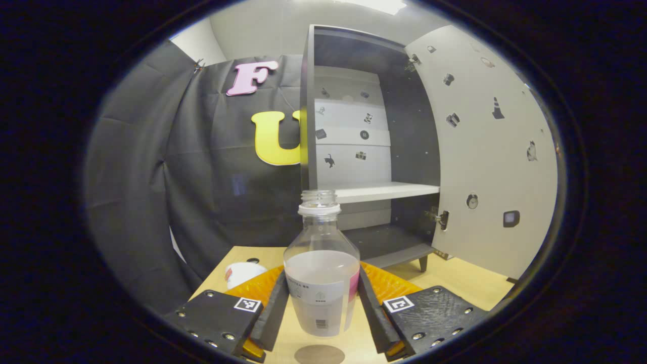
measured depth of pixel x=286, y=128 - 0.728 m
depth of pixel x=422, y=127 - 0.427 m
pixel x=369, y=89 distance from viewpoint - 0.608 m
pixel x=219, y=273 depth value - 0.428 m
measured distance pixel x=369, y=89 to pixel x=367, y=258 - 0.767 m
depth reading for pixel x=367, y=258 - 0.379 m
